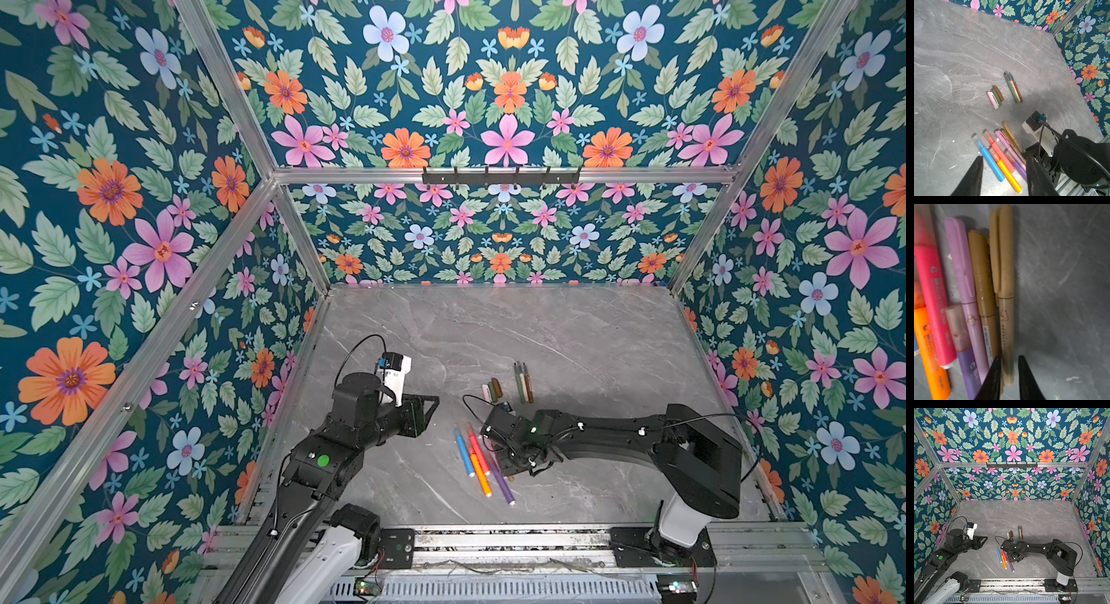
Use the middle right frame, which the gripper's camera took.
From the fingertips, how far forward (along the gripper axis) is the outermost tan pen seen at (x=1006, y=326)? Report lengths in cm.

0.7 centimeters

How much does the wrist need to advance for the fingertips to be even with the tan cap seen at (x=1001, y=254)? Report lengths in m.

0.017 meters

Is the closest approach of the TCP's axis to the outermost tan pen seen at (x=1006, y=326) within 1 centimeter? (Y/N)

N

